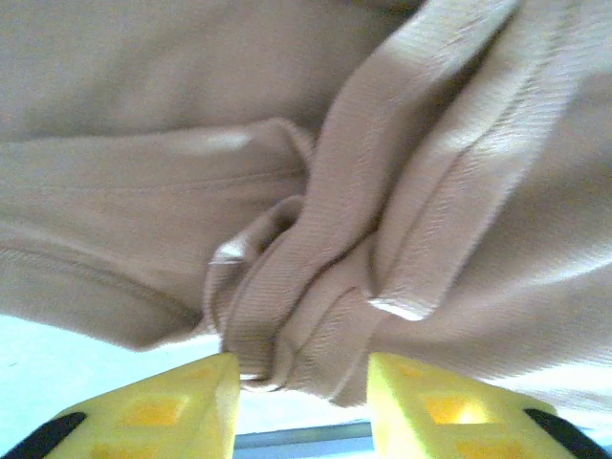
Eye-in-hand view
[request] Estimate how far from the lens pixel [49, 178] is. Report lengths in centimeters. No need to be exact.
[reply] Around 13cm.
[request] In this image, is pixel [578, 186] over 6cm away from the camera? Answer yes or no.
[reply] Yes.
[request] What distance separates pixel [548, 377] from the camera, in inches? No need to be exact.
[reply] Around 5in.
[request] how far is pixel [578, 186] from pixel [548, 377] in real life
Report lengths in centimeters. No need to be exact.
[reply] Around 6cm.
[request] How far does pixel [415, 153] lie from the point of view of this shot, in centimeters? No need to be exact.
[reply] Around 10cm.
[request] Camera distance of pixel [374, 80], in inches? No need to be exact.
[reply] Around 4in.
